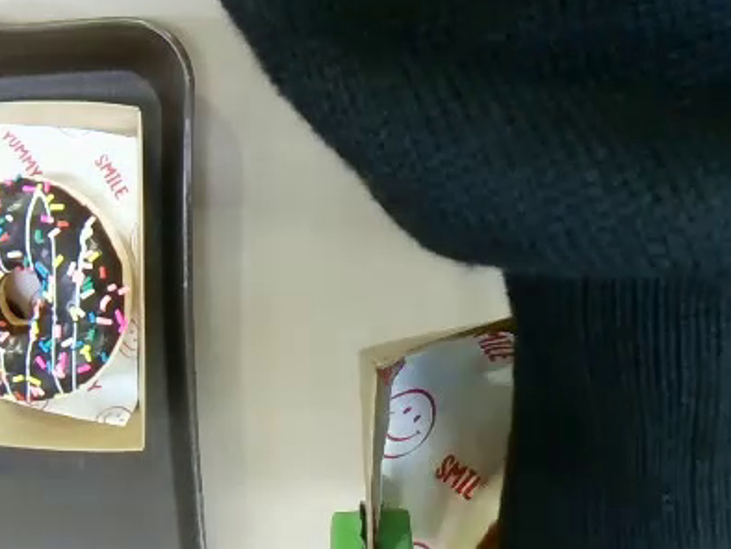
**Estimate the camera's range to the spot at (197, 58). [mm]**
roughly 284 mm

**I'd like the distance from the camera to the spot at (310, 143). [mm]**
roughly 296 mm

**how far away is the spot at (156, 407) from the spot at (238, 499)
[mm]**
roughly 66 mm

